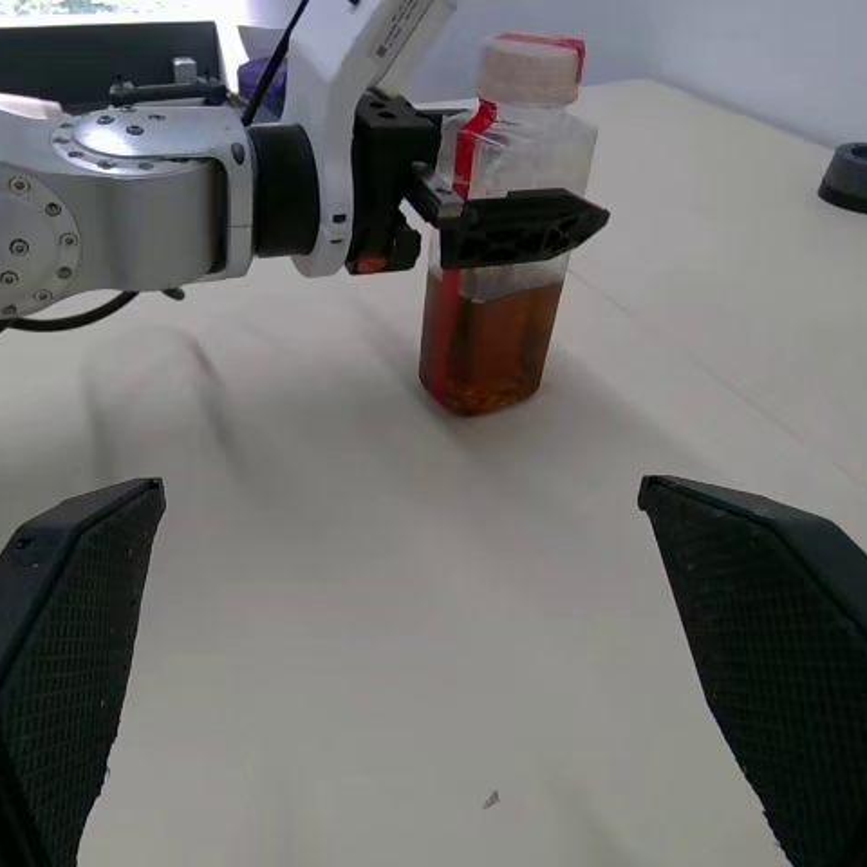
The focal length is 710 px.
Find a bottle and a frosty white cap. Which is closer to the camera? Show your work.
Bottle: pixel (488, 326), depth ≈ 31.5 cm
Frosty white cap: pixel (528, 67), depth ≈ 24.7 cm
Depths: 24.7 < 31.5
Closer to the camera: frosty white cap
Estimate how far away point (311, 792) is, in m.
0.213
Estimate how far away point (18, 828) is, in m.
0.061
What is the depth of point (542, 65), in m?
0.247
